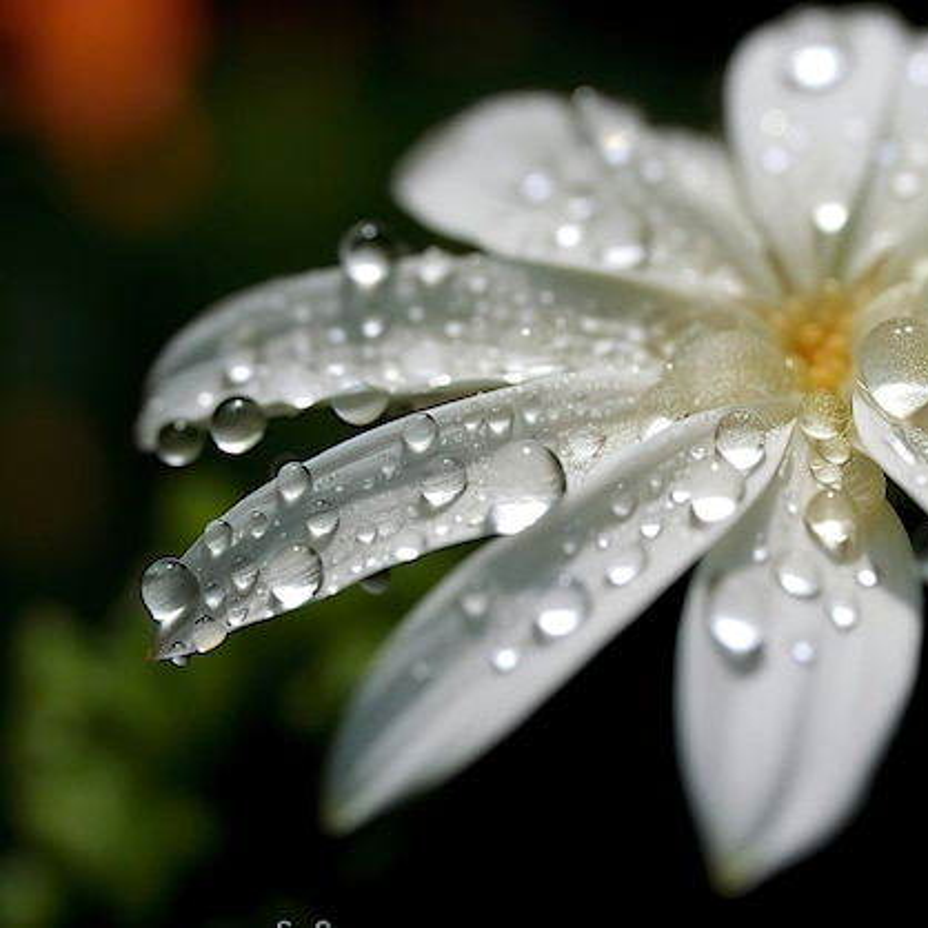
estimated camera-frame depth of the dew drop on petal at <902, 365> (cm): 11.1
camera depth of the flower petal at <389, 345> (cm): 12.2
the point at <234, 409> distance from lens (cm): 11.8
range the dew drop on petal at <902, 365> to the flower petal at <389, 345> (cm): 2.6
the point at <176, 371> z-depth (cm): 12.5
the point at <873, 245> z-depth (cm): 13.0
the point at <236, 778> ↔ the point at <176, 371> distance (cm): 2.2
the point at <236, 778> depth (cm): 13.1
